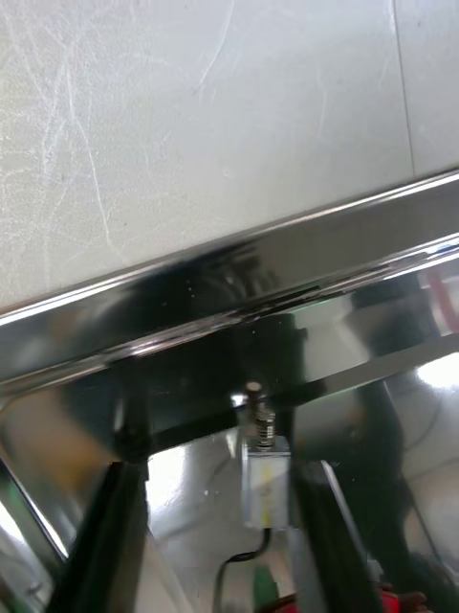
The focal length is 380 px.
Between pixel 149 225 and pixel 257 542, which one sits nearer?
pixel 149 225

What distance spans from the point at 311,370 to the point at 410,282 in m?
0.036

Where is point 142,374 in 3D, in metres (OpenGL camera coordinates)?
(-0.021, -0.020, -0.100)

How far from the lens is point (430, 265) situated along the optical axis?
10.0 cm

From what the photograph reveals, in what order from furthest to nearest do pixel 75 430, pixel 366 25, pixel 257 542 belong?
1. pixel 257 542
2. pixel 75 430
3. pixel 366 25

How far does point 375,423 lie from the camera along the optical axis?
11.5 centimetres

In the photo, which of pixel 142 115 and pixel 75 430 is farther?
pixel 75 430

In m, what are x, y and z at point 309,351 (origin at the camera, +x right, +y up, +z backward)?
(0.025, -0.015, -0.104)

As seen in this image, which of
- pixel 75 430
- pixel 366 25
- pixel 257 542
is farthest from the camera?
pixel 257 542

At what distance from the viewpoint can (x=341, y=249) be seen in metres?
0.095

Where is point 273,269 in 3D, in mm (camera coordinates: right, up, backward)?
(13, 7, -95)

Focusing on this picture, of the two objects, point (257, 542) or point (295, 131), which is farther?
point (257, 542)

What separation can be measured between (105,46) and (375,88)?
0.060 meters

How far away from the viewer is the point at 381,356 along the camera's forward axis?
0.108 meters

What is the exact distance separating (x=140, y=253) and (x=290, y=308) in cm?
4.1

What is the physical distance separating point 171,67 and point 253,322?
0.062m

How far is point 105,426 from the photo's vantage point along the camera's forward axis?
104 mm

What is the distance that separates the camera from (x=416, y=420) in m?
0.117

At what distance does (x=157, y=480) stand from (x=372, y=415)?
0.223 feet

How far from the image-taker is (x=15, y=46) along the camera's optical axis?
0.245 feet

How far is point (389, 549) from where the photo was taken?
134 mm

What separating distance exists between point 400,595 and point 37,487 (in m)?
0.141

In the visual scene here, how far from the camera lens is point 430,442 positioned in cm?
12.0
